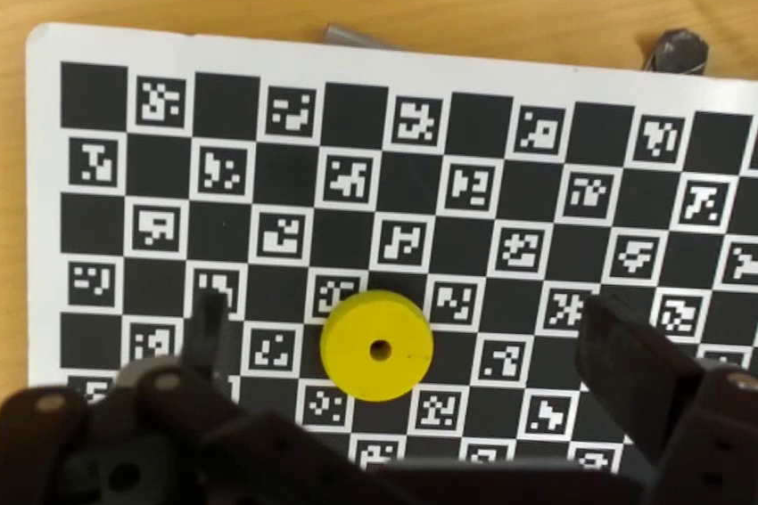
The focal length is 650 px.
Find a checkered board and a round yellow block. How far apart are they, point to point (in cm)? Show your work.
Checkered board: at (293, 175), depth ≈ 20.4 cm
Round yellow block: at (376, 344), depth ≈ 21.5 cm
Difference in the image plane ≈ 6.1 cm
Depth difference = 21.5 − 20.4 = 1.1 cm
Straight-line distance = √(difference in the image plane² + depth difference²) = √(6.1² + 1.1²) = 6.2 cm
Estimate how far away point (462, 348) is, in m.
0.222
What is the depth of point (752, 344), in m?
0.229
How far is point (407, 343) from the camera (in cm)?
20.9
